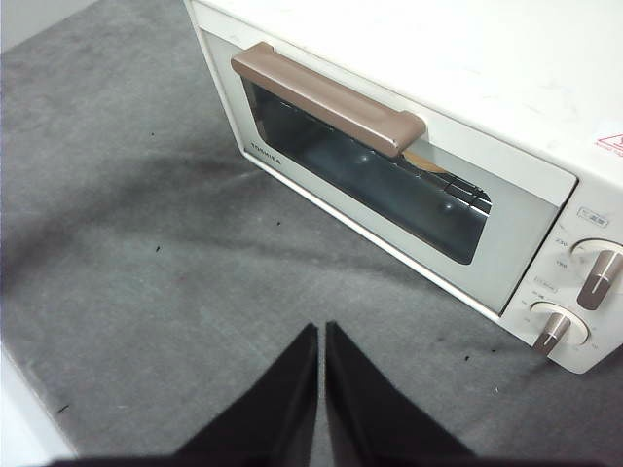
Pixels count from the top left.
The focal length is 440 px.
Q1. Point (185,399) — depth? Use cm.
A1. It's 36.1 cm away.

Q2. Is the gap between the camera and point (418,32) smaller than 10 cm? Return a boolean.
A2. False

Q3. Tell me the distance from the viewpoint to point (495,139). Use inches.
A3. It's roughly 8.6 in from the lens.

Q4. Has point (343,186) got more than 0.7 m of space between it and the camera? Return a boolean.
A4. False

